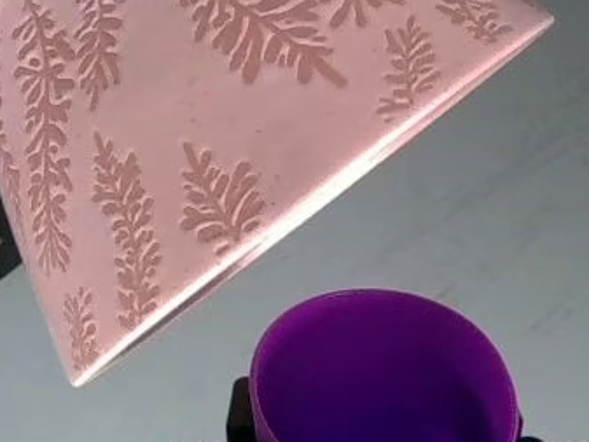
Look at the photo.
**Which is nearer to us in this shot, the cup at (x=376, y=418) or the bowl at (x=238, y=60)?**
The bowl

